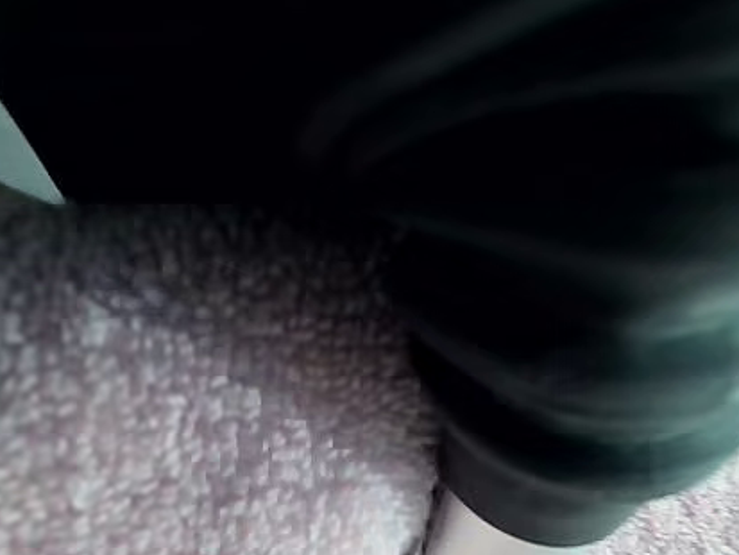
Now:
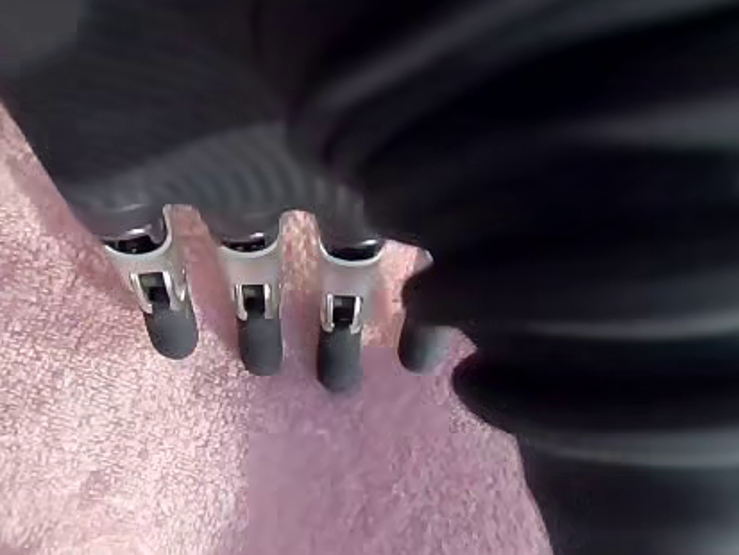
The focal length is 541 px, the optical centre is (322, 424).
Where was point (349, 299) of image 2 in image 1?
moved
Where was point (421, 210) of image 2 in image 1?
on the gripper
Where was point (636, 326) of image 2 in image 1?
on the gripper
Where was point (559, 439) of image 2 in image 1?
on the gripper
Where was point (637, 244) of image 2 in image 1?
on the gripper
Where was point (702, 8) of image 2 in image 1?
on the gripper
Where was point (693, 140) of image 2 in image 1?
on the gripper
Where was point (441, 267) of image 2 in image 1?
on the gripper
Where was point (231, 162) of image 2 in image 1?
moved
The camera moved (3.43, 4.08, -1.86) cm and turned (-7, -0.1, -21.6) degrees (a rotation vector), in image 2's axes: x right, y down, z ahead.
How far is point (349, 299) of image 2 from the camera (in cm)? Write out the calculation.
Same point in image 1: it moved, so can't triangulate
Depth ≈ 14.6 cm
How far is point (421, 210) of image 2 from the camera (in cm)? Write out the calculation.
Same point in image 1: it moves with the camera, so can't triangulate
Depth ≈ 5.8 cm
